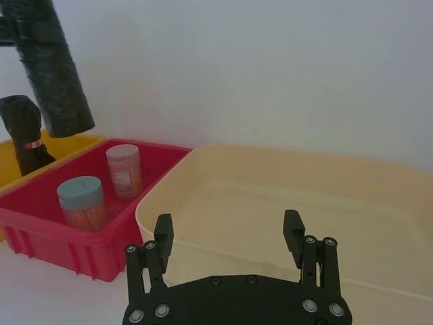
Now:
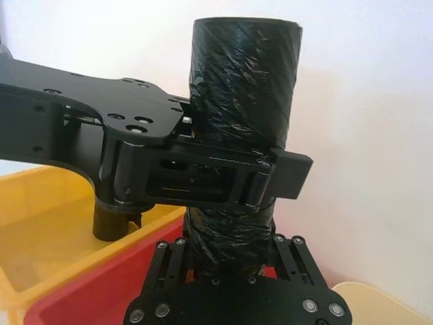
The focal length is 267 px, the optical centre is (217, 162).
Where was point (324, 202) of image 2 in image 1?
[176, 103]
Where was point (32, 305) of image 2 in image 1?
out of view
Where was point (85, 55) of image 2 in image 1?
out of view
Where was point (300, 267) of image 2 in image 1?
on the gripper
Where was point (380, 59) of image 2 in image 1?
out of view
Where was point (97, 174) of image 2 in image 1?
on the gripper
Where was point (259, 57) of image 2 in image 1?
out of view
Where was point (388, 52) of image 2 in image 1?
out of view
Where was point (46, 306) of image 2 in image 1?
out of view
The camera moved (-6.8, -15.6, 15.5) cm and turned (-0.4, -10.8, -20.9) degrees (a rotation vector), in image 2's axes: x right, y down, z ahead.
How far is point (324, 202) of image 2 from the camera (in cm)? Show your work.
Same point in image 1: (176, 103)
Lens distortion: small
With the camera's turn undone = (176, 103) rotated by (0.4, 10.8, 20.9) degrees = (250, 100)
Parallax in y = 100 - 202 = -102 px
Pixels from centre = 100 - 162 = -62 px
Depth = (focal length × move down - pixels from centre × move ahead) / parallax = (267 × (-15.6) - (-62) × 15.5) / (-102) = (-4165.2 - (-961)) / (-102) = -3204.2 / (-102) = 31.4 cm
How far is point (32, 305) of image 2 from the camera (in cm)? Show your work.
Same point in image 1: out of view, so can't triangulate
Depth by eye ≈ 20.4 cm
